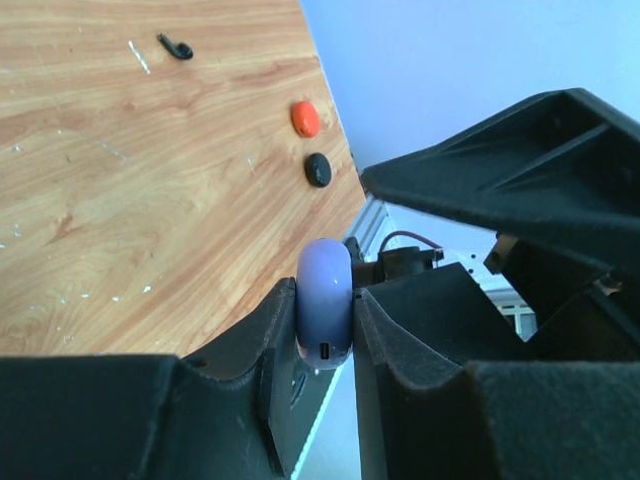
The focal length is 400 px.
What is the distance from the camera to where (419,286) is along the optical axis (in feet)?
0.635

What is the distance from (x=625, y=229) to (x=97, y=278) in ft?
0.919

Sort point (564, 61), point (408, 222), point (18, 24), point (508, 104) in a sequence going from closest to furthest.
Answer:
point (18, 24) → point (564, 61) → point (508, 104) → point (408, 222)

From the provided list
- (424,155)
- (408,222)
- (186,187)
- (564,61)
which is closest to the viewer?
(424,155)

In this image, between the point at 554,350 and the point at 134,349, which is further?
the point at 134,349

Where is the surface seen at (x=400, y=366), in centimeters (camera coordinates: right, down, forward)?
(1.5, 2.4, 7.4)

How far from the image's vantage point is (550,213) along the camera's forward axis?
112 mm

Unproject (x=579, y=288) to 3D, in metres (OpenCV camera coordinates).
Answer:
(0.106, 0.020, 0.159)

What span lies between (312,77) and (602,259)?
569mm

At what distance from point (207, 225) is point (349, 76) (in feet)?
1.628

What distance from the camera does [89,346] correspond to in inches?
9.87

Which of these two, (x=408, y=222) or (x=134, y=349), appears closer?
(x=134, y=349)

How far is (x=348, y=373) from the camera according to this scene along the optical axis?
56.0 centimetres

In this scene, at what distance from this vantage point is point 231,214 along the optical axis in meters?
0.393

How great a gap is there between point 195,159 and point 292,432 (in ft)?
0.977

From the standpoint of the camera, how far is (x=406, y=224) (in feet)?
2.759

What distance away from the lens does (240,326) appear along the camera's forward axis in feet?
0.323

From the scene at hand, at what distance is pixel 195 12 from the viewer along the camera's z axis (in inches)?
15.33

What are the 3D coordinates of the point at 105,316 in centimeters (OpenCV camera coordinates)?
(-14.2, 5.1, 26.3)

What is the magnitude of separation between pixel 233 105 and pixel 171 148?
0.369ft

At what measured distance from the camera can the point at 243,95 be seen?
44.2 centimetres

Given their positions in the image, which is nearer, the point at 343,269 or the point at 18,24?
the point at 343,269

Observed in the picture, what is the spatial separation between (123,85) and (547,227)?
0.310 metres
